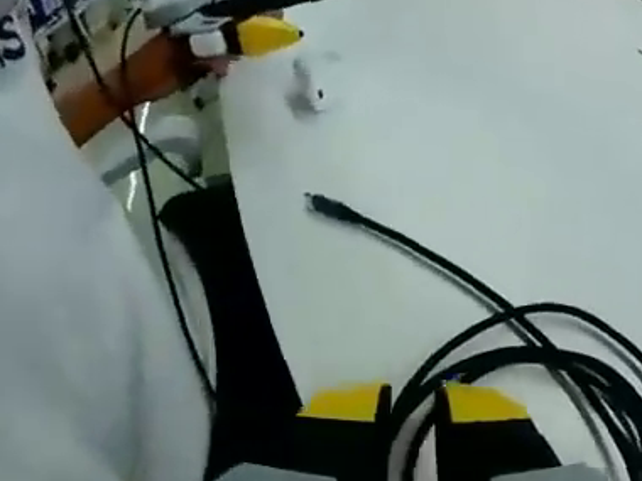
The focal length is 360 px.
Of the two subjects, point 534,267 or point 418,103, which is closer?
point 534,267

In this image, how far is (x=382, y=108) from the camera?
0.27 metres

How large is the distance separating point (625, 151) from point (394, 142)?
0.636 ft

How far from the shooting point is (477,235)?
0.604ft

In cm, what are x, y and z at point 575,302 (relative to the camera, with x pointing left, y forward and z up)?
(-12.8, 14.7, -3.4)

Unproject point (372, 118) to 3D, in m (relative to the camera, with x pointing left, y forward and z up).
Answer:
(-0.037, 0.264, 0.095)

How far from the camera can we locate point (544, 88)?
26.5 cm

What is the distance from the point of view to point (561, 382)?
0.416 ft

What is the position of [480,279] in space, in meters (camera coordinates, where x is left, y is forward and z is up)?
(-0.081, 0.168, -0.021)

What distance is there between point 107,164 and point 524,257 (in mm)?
546

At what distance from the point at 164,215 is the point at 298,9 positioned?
14.69 inches

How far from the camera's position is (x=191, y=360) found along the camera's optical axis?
0.899ft

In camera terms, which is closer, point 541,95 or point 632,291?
point 632,291

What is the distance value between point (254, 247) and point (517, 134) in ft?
0.67

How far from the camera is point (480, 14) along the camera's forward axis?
1.316 ft

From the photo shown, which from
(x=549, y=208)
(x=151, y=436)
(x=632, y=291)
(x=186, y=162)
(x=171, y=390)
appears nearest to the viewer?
(x=632, y=291)

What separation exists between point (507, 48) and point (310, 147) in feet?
0.89

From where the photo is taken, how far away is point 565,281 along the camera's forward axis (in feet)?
0.51

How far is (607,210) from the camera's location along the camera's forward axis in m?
0.17

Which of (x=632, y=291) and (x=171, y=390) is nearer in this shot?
(x=632, y=291)

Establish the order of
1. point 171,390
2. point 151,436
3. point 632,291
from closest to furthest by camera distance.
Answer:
point 632,291 → point 151,436 → point 171,390

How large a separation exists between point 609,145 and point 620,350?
178 millimetres

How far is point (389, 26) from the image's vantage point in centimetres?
38.9
